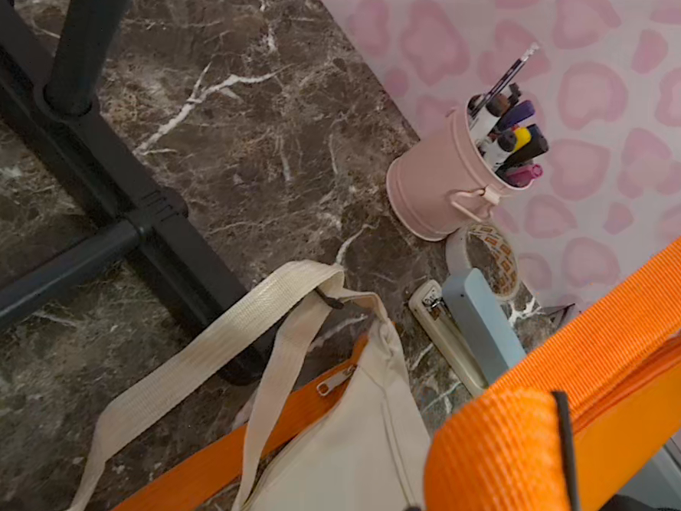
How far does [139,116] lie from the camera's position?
1.305 feet

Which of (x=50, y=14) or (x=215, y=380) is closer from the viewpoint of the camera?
(x=215, y=380)

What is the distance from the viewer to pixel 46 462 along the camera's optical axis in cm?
30.2

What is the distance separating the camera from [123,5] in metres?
0.269

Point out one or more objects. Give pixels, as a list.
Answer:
- orange strap (499,499)

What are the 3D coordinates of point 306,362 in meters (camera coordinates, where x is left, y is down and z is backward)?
(0.022, 0.075, -0.399)

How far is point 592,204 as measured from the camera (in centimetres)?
54.7

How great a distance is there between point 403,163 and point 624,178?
0.807 feet

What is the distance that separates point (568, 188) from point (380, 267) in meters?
0.255

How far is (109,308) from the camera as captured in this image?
1.127 feet

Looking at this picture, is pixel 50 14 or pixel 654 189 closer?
pixel 50 14

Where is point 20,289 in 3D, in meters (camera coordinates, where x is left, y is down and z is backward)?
(0.156, 0.015, -0.291)

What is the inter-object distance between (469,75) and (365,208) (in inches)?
8.21

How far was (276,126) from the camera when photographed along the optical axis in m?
0.463

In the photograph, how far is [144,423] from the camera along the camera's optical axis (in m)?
0.327

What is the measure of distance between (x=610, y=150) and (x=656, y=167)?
0.162 ft

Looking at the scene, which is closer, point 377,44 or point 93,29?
point 93,29

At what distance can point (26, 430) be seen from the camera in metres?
0.303
